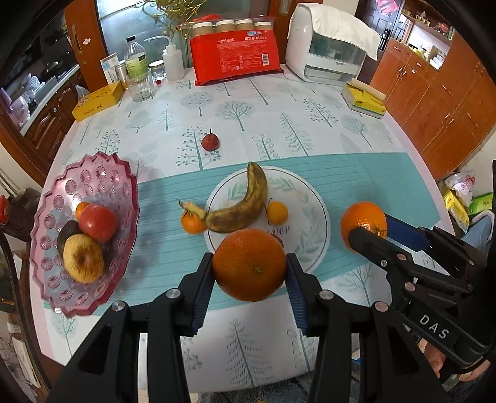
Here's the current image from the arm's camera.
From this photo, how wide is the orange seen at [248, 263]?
Around 4.1cm across.
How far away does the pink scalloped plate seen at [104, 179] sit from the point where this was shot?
Roughly 26.7cm from the viewpoint.
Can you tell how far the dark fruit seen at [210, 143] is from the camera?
It's about 33.1cm away.
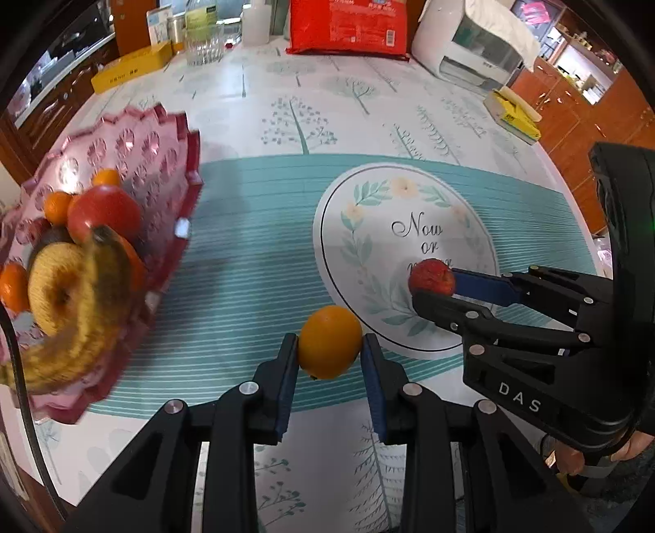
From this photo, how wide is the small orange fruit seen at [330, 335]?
Around 2.9cm across.
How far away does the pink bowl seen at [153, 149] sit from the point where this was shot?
Roughly 16.0cm from the viewpoint.
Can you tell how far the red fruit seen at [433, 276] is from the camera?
It's about 15.3cm away.
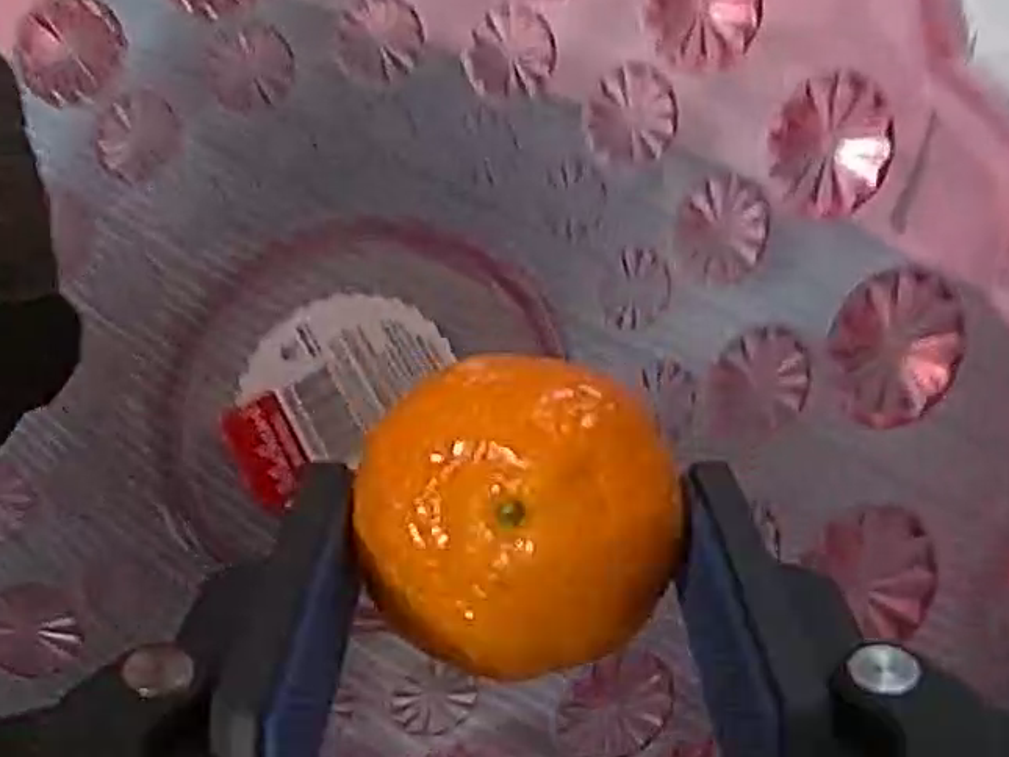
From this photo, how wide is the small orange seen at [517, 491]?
Around 3.8cm across.
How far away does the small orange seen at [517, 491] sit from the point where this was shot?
Roughly 10.1cm from the viewpoint.
